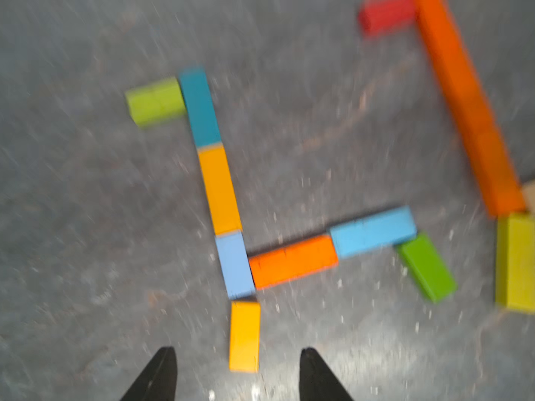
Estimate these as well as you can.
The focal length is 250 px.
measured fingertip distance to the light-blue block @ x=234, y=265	167 mm
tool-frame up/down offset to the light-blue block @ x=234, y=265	down: 70 mm
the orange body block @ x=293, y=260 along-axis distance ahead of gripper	153 mm
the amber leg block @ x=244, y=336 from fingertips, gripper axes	right: 10 mm, down: 123 mm, forward: 114 mm
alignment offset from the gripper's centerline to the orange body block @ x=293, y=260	right: 61 mm, down: 66 mm
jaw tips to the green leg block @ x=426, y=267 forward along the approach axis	147 mm
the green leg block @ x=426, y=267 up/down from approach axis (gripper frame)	down: 69 mm
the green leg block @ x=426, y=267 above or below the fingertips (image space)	above
